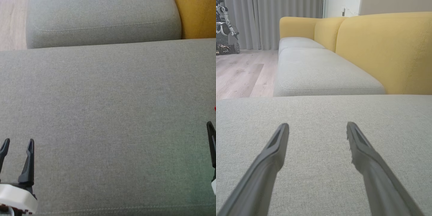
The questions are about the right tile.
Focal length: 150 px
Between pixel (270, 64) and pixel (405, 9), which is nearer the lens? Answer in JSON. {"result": "pixel (405, 9)"}
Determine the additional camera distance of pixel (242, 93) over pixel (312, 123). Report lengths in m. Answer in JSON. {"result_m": 0.957}
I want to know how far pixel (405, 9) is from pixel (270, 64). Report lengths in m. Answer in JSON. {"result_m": 1.846}
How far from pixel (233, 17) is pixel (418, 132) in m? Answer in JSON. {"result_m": 3.905}
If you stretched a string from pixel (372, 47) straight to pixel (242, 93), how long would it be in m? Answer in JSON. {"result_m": 1.143}
